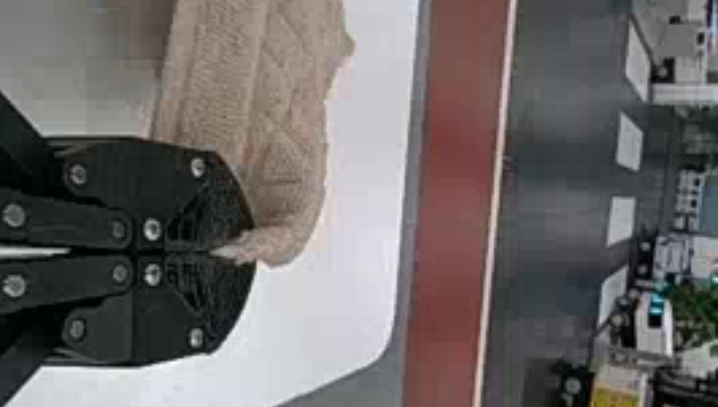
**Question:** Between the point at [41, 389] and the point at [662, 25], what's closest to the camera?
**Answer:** The point at [41, 389].

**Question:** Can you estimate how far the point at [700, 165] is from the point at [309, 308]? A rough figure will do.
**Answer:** 15.3 metres.

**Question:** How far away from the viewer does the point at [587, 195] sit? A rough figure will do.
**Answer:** 5.2 metres.

